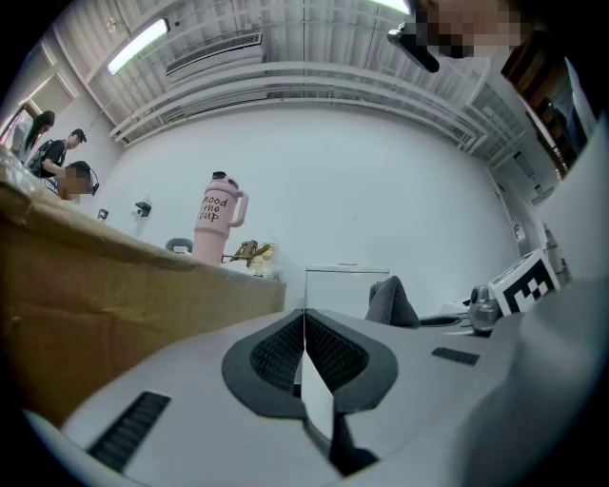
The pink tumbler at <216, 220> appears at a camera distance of 30 centimetres.
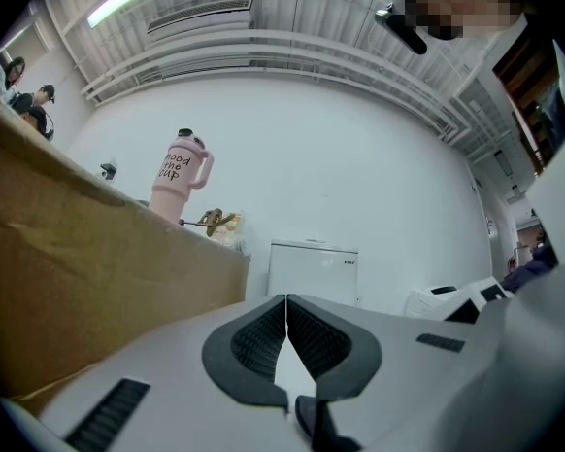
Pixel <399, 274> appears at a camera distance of 76 centimetres.
